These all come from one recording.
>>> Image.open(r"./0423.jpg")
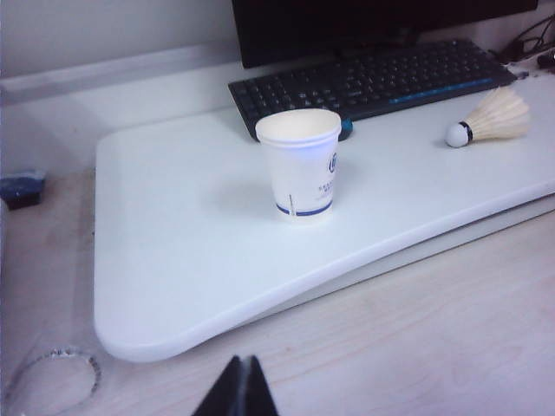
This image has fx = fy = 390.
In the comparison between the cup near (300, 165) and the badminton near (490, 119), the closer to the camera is the cup.
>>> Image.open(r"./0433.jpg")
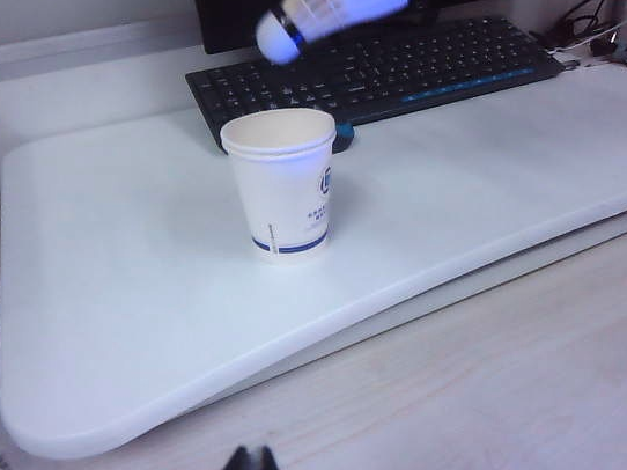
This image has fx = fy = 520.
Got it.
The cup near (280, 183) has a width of 61mm.
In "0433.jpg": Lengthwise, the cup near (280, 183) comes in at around 96mm.
